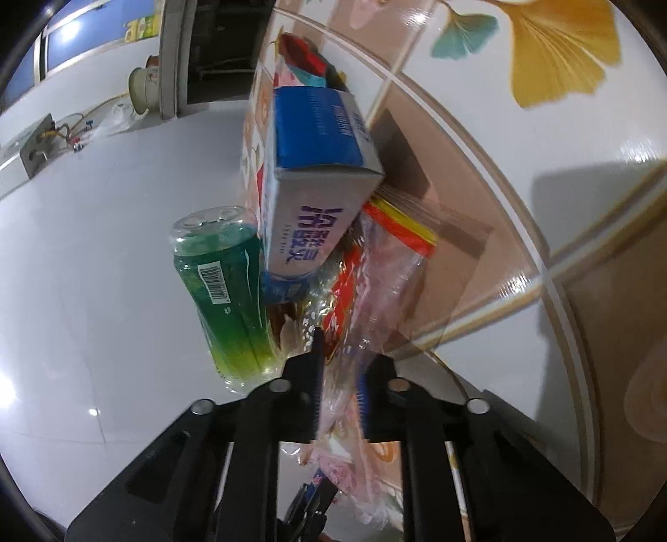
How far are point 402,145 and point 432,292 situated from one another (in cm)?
5.7

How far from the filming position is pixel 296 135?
0.07 metres

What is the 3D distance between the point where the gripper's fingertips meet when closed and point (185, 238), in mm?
135

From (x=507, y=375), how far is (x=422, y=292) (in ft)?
0.15

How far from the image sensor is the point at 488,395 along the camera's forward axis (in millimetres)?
68

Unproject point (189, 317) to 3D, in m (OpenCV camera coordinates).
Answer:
(-0.311, 0.086, 0.459)

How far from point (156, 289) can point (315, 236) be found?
526 millimetres

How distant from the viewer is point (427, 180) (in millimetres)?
81

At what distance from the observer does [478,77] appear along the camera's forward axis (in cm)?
4.9

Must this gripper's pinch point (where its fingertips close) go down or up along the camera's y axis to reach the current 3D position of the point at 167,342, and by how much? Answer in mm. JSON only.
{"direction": "down", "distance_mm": 98}

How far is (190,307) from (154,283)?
4.30 inches

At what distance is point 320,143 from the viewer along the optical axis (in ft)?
0.24

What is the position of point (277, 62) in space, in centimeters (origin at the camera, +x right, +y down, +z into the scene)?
(-6.6, -22.1, 19.2)

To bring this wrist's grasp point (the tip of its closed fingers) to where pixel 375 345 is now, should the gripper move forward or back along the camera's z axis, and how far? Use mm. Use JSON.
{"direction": "back", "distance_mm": 26}

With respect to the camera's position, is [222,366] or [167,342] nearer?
[222,366]

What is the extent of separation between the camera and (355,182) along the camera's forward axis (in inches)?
3.12

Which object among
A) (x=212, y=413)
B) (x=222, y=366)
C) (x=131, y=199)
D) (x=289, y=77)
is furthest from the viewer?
(x=131, y=199)

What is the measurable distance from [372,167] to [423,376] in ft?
0.28

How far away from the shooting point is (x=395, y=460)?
0.12m

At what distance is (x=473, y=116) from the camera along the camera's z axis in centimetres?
5.7

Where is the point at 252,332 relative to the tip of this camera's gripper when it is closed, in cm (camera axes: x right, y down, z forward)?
(-8.1, 1.4, 8.8)

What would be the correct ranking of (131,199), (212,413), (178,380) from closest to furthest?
(212,413), (178,380), (131,199)

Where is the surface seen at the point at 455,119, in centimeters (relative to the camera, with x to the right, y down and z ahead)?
(3.5, -4.8, 6.3)

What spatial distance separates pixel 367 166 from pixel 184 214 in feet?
2.15

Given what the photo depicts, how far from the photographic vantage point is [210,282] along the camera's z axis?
0.18 m

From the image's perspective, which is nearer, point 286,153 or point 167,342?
point 286,153

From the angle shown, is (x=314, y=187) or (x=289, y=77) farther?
(x=289, y=77)
